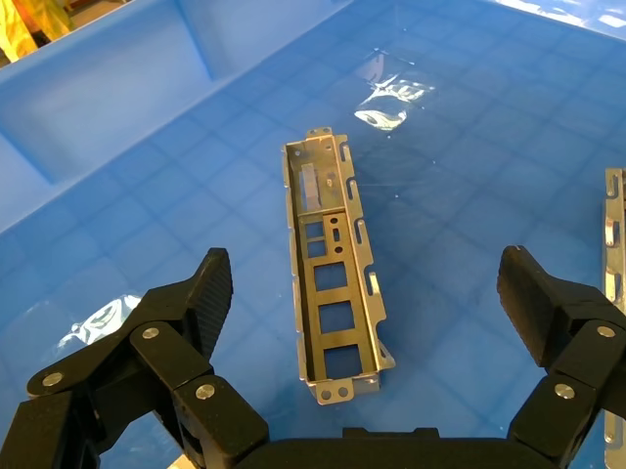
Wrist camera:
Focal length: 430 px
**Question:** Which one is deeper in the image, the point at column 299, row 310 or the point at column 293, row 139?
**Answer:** the point at column 293, row 139

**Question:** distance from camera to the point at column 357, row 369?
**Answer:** approx. 17.4 cm

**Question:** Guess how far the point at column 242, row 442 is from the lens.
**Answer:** approx. 7.4 cm

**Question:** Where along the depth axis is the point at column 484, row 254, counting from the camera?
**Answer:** approx. 19.5 cm

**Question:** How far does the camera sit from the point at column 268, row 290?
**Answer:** approx. 20.6 cm

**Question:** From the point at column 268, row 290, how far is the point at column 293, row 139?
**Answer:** approx. 10.5 cm

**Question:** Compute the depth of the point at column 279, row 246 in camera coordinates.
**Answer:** approx. 22.0 cm

